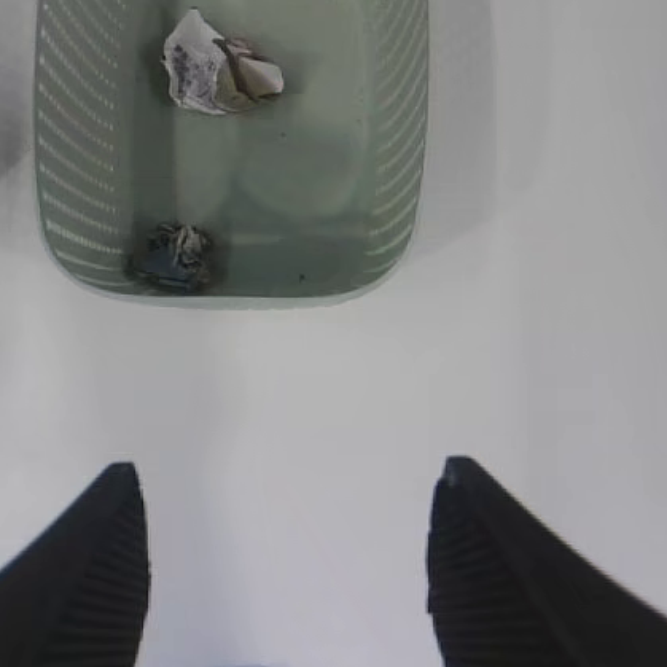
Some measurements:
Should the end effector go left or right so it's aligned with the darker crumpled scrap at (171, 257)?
left
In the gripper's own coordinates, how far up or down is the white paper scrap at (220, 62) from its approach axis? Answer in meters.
up 0.029
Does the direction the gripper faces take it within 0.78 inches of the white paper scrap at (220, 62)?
No.
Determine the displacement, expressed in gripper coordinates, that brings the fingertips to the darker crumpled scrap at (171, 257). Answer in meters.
left 0.049 / down 0.055 / forward 0.254
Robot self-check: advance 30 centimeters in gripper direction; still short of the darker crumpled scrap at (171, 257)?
No.
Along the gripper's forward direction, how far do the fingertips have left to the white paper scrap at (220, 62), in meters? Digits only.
0.293
